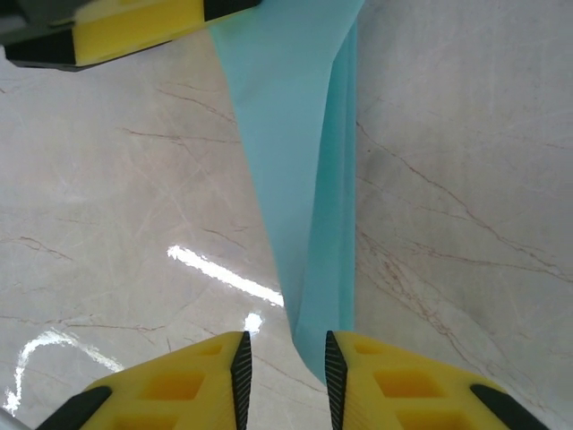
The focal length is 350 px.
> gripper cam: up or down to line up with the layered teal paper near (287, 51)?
up
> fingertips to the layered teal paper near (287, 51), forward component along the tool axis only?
approx. 5.7 cm
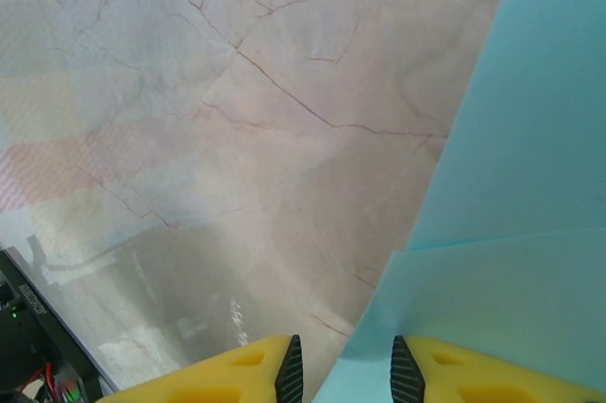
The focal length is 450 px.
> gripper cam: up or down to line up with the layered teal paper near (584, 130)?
up
